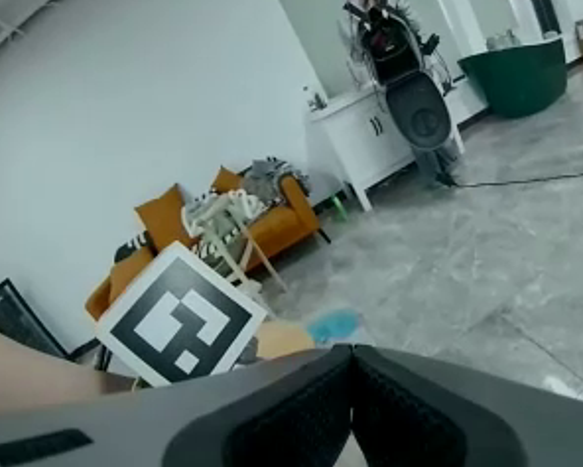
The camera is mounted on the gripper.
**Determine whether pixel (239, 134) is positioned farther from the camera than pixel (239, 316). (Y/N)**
Y

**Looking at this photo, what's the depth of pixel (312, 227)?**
Around 192 cm.

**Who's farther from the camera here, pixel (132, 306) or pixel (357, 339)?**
Probably pixel (357, 339).

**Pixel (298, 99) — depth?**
226 cm from the camera.

